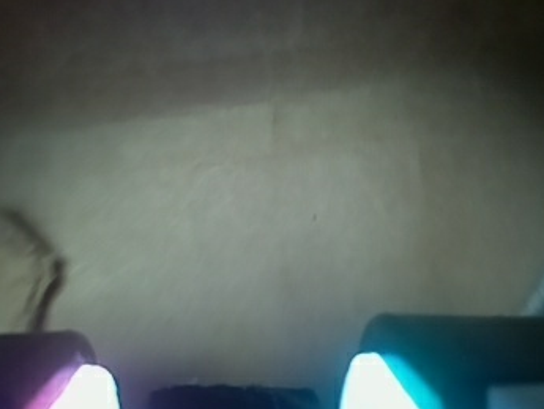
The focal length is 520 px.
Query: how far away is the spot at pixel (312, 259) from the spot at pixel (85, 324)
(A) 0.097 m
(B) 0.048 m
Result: B
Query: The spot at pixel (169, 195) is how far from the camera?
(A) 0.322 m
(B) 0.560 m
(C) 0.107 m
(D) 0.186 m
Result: C
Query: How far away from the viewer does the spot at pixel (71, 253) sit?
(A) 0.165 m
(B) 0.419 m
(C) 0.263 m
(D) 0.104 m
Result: D
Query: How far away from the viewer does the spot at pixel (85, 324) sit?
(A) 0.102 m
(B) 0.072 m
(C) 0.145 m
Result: A
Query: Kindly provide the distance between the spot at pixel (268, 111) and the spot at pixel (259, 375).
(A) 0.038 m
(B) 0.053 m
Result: B
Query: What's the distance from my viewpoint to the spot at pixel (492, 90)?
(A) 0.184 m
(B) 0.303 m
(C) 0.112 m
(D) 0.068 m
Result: C
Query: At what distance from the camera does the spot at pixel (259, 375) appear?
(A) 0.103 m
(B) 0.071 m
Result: A
